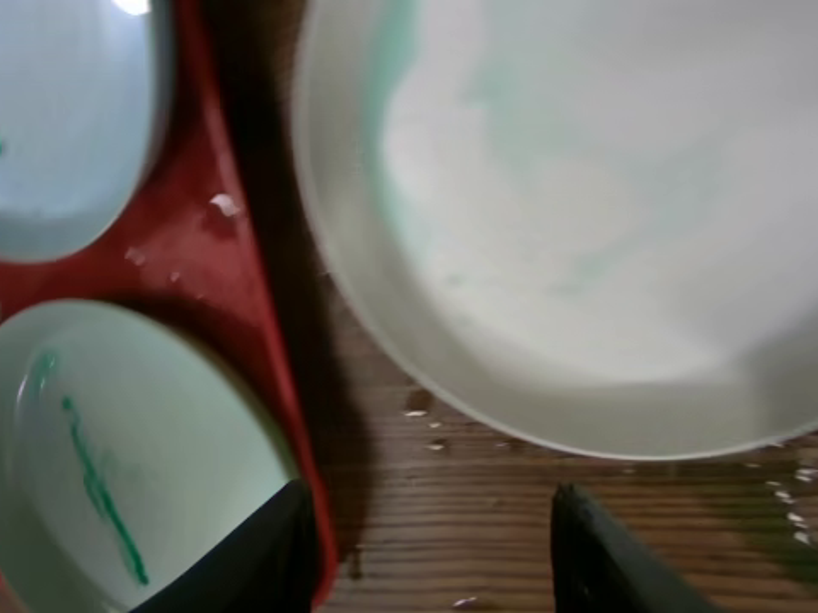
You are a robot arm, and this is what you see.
Which side would I find the white plate at (645, 189) on relative to my fingers, left or right? Reply in plain English. -> For the white plate at (645, 189), it's right.
How far forward must the end effector still travel before its fingertips draw level with the white plate at (645, 189)? Reply in plain English. -> I'd say 8.6 cm.
